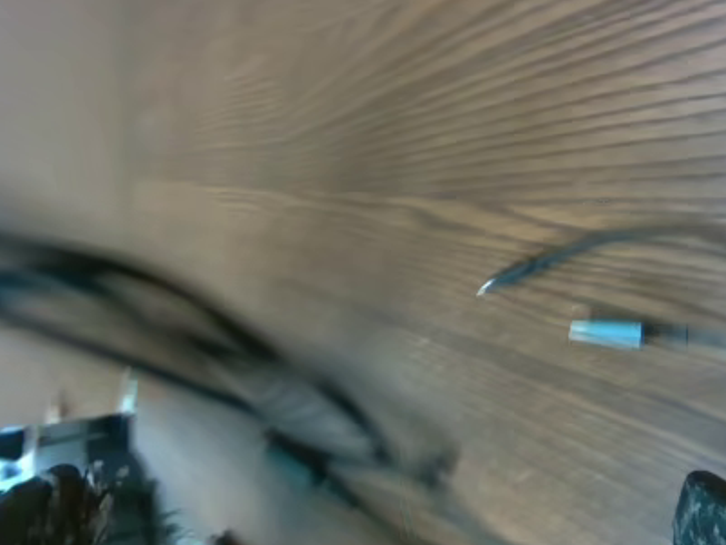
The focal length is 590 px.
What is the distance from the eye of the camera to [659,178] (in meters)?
0.231

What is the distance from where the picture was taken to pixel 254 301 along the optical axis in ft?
1.798

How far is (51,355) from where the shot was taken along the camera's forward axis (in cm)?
90.6

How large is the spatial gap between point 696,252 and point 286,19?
0.383 meters

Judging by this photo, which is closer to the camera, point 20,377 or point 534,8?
point 534,8

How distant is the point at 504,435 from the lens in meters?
0.302

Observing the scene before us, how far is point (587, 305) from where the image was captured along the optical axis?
0.851 feet

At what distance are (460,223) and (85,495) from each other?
25.9cm

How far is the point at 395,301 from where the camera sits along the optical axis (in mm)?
375

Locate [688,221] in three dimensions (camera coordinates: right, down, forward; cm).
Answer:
(12.7, -2.0, 22.1)

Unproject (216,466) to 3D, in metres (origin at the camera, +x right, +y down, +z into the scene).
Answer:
(-0.158, 0.211, 0.642)

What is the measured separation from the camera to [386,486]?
1.272ft

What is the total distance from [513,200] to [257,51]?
33.4 centimetres

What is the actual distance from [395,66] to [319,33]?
105mm

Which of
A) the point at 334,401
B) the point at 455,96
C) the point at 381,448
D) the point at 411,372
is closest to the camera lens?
the point at 455,96

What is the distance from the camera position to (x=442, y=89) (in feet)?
1.100

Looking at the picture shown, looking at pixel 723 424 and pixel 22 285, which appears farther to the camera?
pixel 22 285

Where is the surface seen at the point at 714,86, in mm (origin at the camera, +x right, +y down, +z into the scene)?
(132, -70, 213)

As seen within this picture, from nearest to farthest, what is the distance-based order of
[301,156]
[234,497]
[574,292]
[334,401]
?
[574,292]
[334,401]
[301,156]
[234,497]

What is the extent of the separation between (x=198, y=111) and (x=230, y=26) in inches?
4.43

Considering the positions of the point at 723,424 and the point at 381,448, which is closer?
the point at 723,424

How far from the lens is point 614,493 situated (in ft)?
0.819

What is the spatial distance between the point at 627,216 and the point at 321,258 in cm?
25.2
